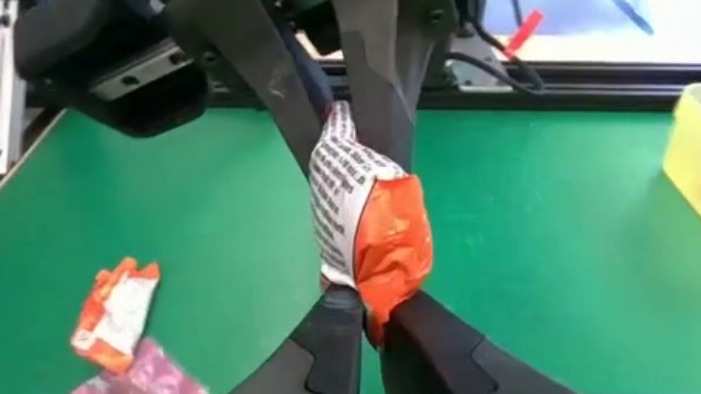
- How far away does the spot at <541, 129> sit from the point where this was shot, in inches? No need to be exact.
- 19 in
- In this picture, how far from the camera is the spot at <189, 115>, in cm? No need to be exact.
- 19 cm
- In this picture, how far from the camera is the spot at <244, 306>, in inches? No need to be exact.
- 12 in
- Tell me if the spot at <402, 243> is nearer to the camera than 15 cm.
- Yes
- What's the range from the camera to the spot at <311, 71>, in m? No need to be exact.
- 0.14 m
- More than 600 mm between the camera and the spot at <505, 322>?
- No
